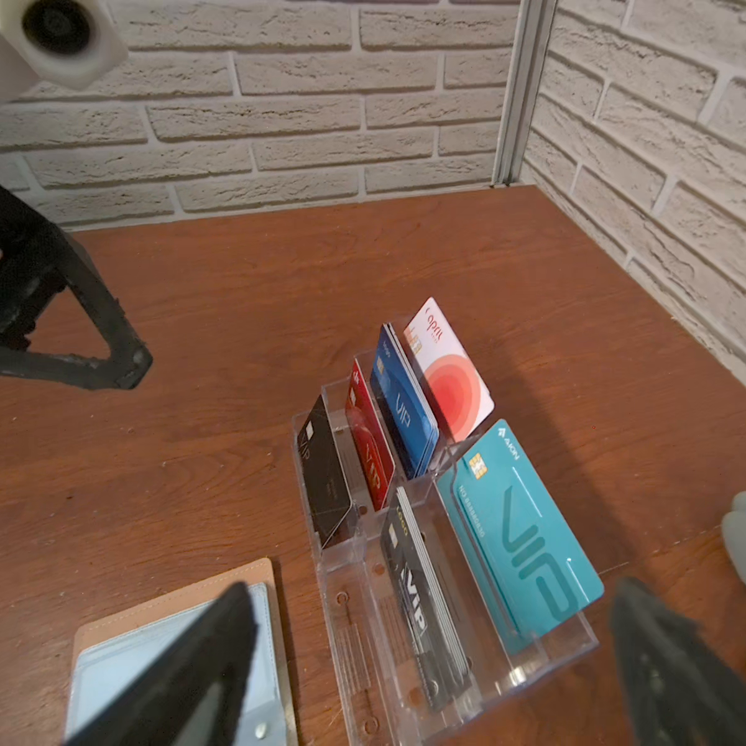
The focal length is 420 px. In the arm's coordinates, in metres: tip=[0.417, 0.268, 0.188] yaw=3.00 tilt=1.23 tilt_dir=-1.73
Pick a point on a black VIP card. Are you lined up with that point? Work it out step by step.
Black VIP card: pixel (441, 661)
Spot straight below the gripper: (408, 711)
Error right in the picture ≈ 0.014 m
Error up in the picture ≈ 0.011 m
Picture right, in the arm's axes = (cos(yaw), sin(yaw)) = (cos(3.00), sin(3.00)) = (-0.990, 0.141)
Picture up, in the arm's axes = (-sin(yaw), cos(yaw)) = (-0.141, -0.990)
Move = error right × picture right + error up × picture up = 0.014 × (-0.990, 0.141) + 0.011 × (-0.141, -0.990) = (-0.015, -0.009) m
Target = tip + move = (0.417, 0.268) + (-0.015, -0.009) = (0.402, 0.259) m
Length of the move = √((-0.015)² + (-0.009)²) = 0.017 m
Lined up (within 0.02 m)? 0.017 < 0.02, so yes
